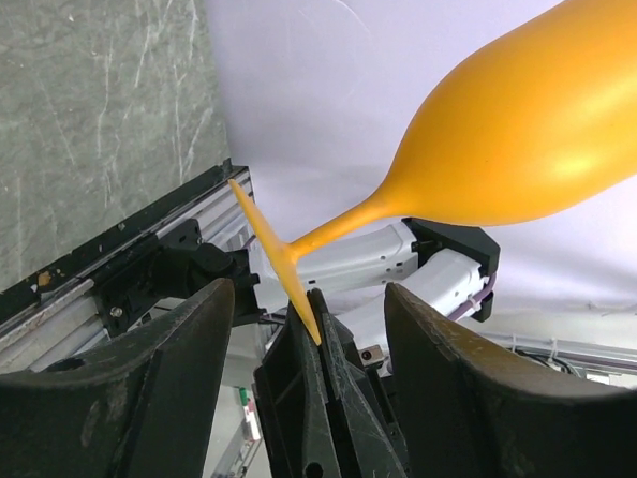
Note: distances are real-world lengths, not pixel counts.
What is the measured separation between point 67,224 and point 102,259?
2.55 inches

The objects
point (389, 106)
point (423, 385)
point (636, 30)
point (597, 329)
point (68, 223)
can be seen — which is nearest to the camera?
point (423, 385)

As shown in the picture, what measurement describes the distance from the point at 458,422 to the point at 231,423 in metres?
0.83

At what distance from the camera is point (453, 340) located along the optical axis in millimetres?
94

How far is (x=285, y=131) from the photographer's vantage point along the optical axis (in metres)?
0.71

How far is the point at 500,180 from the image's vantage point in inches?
6.12

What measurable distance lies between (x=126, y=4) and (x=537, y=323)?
810mm

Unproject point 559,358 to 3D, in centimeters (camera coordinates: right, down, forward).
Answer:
(40.2, 19.9, 70.1)

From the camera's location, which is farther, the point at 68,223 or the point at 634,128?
the point at 68,223

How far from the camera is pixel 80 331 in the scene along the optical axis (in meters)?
0.44

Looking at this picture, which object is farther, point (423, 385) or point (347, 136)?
point (347, 136)

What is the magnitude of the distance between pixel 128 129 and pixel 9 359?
0.27 metres

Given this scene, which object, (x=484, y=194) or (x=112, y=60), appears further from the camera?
(x=112, y=60)

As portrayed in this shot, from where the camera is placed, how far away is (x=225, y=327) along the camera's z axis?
13.0cm

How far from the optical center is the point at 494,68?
0.513 feet

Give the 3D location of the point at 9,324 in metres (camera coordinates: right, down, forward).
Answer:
(-0.278, 0.077, 0.369)

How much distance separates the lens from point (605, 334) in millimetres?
744

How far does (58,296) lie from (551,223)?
2.335 feet

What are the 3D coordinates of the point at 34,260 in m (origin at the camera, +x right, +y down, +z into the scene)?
(-0.263, 0.020, 0.381)

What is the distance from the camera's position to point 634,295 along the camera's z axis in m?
0.72

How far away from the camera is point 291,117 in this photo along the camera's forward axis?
2.296ft

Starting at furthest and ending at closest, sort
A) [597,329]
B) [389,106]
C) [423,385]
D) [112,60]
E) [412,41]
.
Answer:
[597,329], [389,106], [412,41], [112,60], [423,385]

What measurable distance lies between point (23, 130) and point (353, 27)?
1.484 feet
